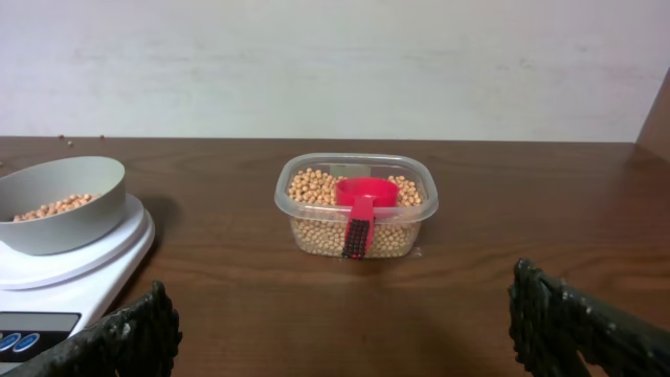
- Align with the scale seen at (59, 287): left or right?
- left
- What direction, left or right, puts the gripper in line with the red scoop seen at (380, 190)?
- right
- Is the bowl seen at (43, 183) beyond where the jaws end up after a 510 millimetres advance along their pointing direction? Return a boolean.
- false
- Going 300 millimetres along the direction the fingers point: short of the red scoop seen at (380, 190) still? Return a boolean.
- false
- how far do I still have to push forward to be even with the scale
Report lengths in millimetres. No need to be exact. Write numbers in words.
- one hundred fifty-two millimetres
